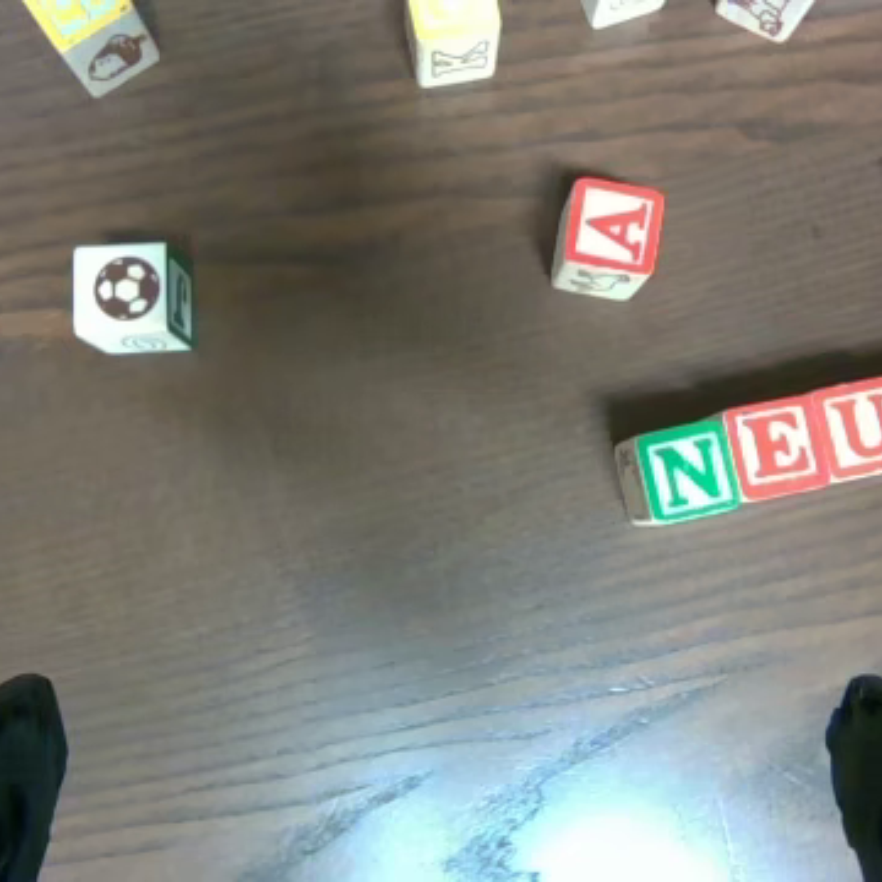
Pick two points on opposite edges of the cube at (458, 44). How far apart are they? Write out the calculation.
True size ≈ 3.1 cm
Opposite edges: (410, 44), (498, 44)
Apparent size = 498 - 410 = 88 px
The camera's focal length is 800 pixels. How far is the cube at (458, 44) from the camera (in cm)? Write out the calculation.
Distance = focal length × true size / apparent size = 800 × 3.1 / 88 = 28.2 cm
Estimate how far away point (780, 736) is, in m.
0.273
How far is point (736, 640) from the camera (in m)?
0.276
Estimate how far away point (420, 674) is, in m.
0.273
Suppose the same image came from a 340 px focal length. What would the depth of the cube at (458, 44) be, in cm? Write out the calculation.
Distance = focal length × true size / apparent size = 340 × 3.1 / 88 = 12.0 cm
